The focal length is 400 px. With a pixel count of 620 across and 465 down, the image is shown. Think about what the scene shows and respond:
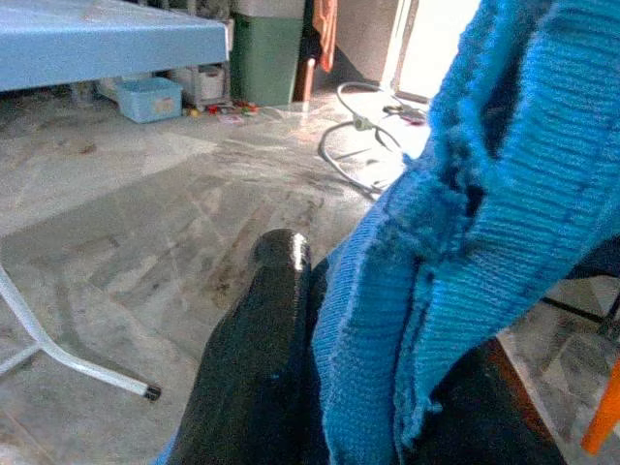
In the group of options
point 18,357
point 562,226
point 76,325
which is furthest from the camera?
point 76,325

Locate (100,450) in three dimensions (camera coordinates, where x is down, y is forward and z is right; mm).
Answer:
(418, 742, -411)

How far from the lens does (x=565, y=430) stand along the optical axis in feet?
2.977

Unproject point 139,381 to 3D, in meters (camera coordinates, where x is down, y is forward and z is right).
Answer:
(0.318, 0.827, -0.375)

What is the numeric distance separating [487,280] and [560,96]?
29mm

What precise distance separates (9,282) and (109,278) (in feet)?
1.268

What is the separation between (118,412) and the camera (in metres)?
0.803

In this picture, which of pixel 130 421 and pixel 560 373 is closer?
pixel 130 421

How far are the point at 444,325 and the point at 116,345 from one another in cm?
102.0

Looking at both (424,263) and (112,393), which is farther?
(112,393)

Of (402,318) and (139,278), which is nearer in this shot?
(402,318)

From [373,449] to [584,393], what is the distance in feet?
4.030

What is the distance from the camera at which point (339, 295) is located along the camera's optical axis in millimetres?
61

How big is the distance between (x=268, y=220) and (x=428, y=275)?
1.400m

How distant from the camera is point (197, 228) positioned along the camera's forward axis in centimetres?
134.3

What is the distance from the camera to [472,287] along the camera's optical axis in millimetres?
61

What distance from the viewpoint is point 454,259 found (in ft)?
0.197

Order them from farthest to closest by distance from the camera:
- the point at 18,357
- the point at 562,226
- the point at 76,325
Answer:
the point at 76,325 → the point at 18,357 → the point at 562,226

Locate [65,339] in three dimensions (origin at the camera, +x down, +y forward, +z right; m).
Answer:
(0.253, 0.911, -0.586)

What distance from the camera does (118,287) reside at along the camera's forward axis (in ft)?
3.501

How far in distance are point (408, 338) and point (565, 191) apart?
0.105ft

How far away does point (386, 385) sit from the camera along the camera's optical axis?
2.40 inches

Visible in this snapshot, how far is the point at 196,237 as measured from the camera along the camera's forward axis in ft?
4.267
